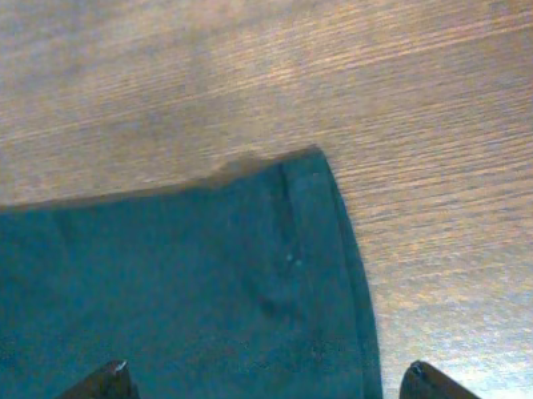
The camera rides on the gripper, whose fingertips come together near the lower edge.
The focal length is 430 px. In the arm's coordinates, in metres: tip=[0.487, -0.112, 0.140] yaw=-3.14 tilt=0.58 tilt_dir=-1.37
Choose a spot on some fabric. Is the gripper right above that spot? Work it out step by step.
Fabric: at (197, 282)
Spot straight below the gripper: (300, 326)
Error right in the image ≈ -0.059 m
Error up in the image ≈ 0.024 m
Image right, in the arm's axes = (cos(yaw), sin(yaw)) = (cos(-3.14), sin(-3.14)) = (-1.000, -0.002)
Image up, in the arm's axes = (-sin(yaw), cos(yaw)) = (0.002, -1.000)
Move = error right * image right + error up * image up = -0.059 * (-1.000, -0.002) + 0.024 * (0.002, -1.000) = (0.059, -0.024) m
New position = tip + move = (0.487, -0.112) + (0.059, -0.024) = (0.546, -0.136) m
Distance to move = sqrt(0.059^2 + (-0.024)^2) = 0.064 m
Lined up (within 0.02 m)? 0.064 >= 0.02, so no
